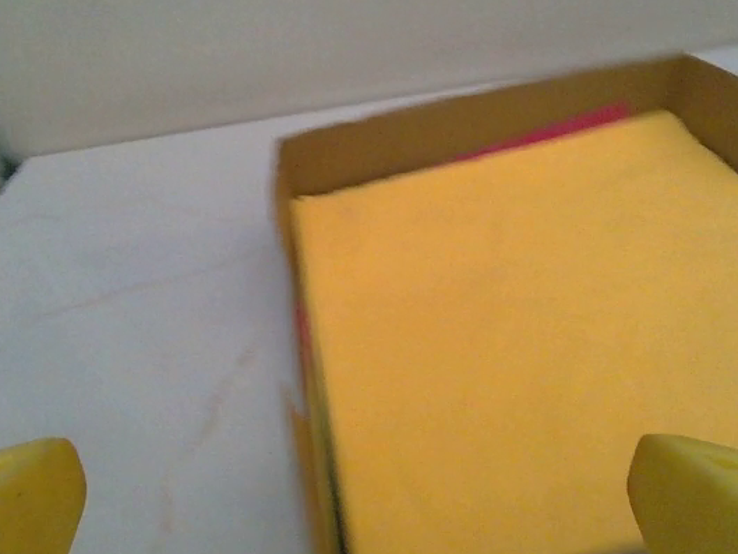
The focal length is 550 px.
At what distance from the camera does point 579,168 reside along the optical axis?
0.269 metres

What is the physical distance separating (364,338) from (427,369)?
2.8cm

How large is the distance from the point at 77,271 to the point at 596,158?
0.923 feet

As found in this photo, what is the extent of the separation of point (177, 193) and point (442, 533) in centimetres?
26.6

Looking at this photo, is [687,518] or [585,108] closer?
[687,518]

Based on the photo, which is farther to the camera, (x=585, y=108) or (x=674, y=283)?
(x=585, y=108)

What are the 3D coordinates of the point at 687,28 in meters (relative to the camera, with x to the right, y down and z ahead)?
(0.242, -0.189, 0.420)

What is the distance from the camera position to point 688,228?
9.16 inches

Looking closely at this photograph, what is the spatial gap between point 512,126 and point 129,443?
0.230 metres

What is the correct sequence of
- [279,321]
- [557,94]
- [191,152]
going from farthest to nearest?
[191,152], [557,94], [279,321]

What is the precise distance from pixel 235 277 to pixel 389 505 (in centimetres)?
15.2

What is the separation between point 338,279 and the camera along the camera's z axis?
0.778 ft

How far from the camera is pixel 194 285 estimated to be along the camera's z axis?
27.8 cm

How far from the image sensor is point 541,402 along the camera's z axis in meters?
0.184

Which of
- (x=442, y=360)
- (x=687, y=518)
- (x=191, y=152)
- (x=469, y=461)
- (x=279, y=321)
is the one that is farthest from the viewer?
(x=191, y=152)

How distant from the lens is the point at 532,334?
0.205 meters

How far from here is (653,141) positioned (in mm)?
275

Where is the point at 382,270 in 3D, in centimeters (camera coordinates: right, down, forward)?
(0.6, -0.3, 23.8)

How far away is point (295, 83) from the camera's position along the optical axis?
1.406ft

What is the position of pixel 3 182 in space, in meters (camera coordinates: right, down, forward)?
(-0.306, -0.079, 0.440)

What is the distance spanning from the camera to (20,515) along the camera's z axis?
0.077 m

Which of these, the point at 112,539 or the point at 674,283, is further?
the point at 674,283

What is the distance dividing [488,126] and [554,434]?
0.531 ft
